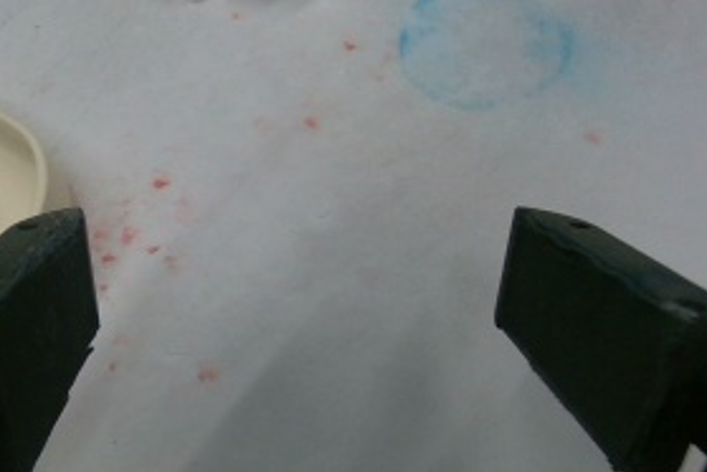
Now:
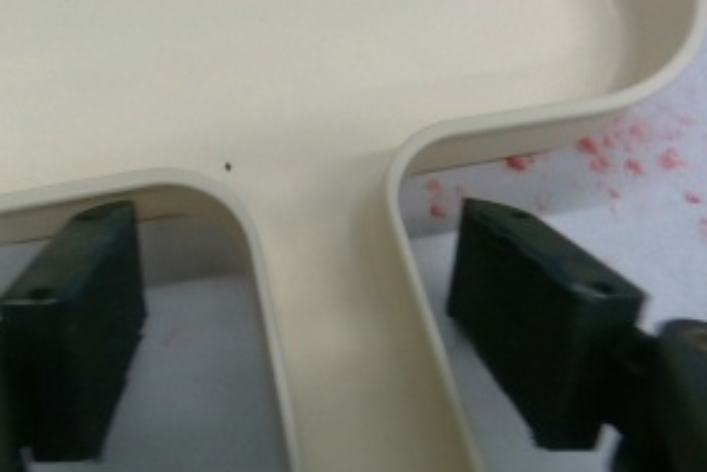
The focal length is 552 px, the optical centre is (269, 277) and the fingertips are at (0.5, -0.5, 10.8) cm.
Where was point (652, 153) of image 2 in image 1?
[116, 240]
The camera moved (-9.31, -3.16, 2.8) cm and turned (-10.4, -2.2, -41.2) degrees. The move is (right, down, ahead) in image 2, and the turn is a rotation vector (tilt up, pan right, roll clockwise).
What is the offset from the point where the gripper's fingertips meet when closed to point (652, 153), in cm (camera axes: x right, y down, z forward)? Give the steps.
Same point in image 1: (116, 240)
Lens distortion: small
Corrected for the turn = (116, 240) rotated by (10.4, 2.2, 41.2) degrees = (230, 57)
Shift in x = 230 - 652 = -422 px
Pixels from centre = 230 - 269 = -39 px
Depth = (focal length * move right - pixels from centre * move ahead) / shift = (552 * (-9.31) - (-39) * 2.8) / (-422) = (-5139.12 - (-109.2)) / (-422) = -5029.92 / (-422) = 11.9 cm
Right of the camera = (x - centre x) * depth / focal length = (652 - 269) * 11.9 / 552 = 8.3 cm
Down from the camera = (y - centre y) * depth / focal length = (153 - 277) * 11.9 / 552 = -2.7 cm
From the fingertips = (right, down, depth) - fingertips = (8.3, -2.7, 11.9) - (0.5, -0.5, 10.8) = (7.8, -2.2, 1.1) cm
Would closing now pinch that exact spot? no
